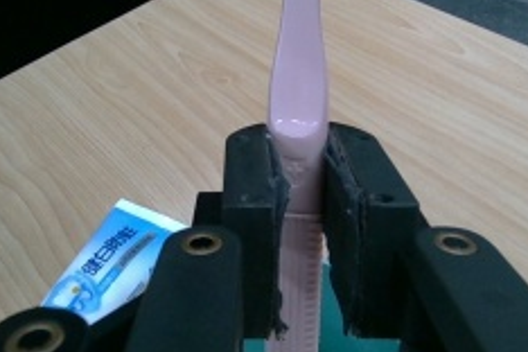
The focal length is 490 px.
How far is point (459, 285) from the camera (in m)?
0.061
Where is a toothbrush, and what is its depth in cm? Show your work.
Location: (298, 73)
Edge pixels: (271, 137), (325, 138)
Apparent size = √((325 - 271)² + (138 - 137)²) = 54 px
Actual size ≈ 1.0 cm
Depth = focal length × actual size / apparent size = 490 × 1.0 / 54 = 9.1 cm
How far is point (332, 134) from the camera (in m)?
0.098
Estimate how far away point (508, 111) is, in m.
0.360
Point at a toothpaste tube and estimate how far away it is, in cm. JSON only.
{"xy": [104, 278], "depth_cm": 28.1}
